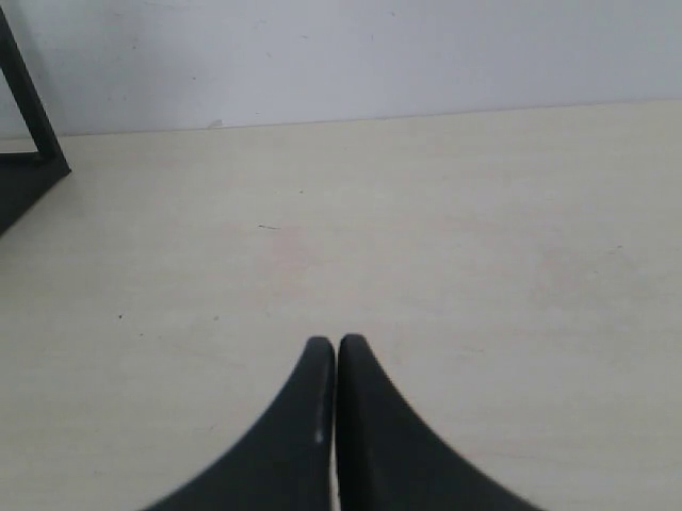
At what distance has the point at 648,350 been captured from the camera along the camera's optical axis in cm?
33.1

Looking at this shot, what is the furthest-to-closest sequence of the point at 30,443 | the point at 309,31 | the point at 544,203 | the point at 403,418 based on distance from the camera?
the point at 309,31, the point at 544,203, the point at 30,443, the point at 403,418

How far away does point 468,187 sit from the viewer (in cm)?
51.8

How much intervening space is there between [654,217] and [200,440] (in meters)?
0.397

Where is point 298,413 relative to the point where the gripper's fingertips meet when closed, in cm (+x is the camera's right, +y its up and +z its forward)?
(-0.6, 0.4, -3.8)

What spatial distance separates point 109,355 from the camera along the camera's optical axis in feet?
1.222

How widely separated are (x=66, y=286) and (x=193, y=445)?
21.5 cm

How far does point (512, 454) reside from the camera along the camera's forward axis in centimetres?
28.2

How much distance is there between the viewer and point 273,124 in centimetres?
70.0

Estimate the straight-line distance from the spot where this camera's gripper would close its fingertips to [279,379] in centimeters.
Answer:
23.0

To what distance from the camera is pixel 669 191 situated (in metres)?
0.479

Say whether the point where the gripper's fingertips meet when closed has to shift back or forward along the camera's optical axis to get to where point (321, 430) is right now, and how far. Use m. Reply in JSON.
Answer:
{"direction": "back", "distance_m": 0.041}

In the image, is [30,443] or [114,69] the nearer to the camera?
[30,443]

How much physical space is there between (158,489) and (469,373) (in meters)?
0.190

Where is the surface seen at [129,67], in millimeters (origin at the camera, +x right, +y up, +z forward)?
(-267, 212, 672)

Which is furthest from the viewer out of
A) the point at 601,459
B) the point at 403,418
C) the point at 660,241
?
the point at 660,241

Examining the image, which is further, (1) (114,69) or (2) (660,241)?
(1) (114,69)

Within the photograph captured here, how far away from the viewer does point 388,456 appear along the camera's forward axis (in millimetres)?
71

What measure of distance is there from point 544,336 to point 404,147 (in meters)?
0.315

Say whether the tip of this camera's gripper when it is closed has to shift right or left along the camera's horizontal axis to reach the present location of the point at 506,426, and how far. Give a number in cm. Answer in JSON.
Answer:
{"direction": "right", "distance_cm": 9.4}

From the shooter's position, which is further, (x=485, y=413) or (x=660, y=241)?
(x=660, y=241)

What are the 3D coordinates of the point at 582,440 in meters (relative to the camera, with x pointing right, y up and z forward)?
(0.130, -0.111, 0.285)

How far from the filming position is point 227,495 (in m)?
0.060

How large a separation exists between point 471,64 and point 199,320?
0.447 metres

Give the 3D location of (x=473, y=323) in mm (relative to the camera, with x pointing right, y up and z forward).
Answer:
(93, -62, 364)

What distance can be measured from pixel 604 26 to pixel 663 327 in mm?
397

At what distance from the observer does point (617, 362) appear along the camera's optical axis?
32.5 centimetres
